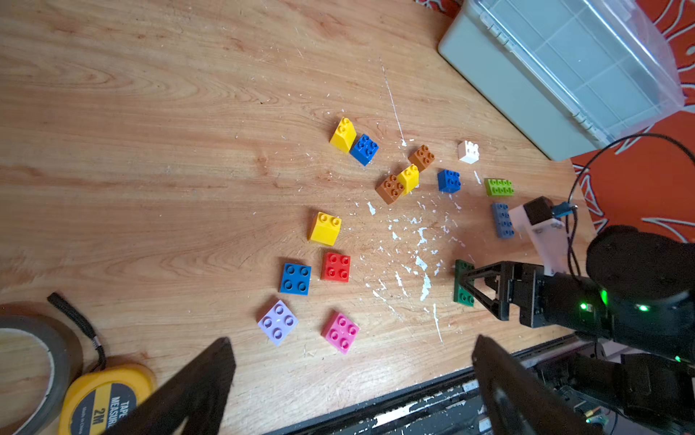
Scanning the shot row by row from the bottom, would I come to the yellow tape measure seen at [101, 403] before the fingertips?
Yes.
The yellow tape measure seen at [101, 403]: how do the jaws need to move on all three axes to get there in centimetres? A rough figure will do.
20 cm to the left, then 13 cm down, then 5 cm forward.
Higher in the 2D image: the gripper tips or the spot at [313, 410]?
The gripper tips.
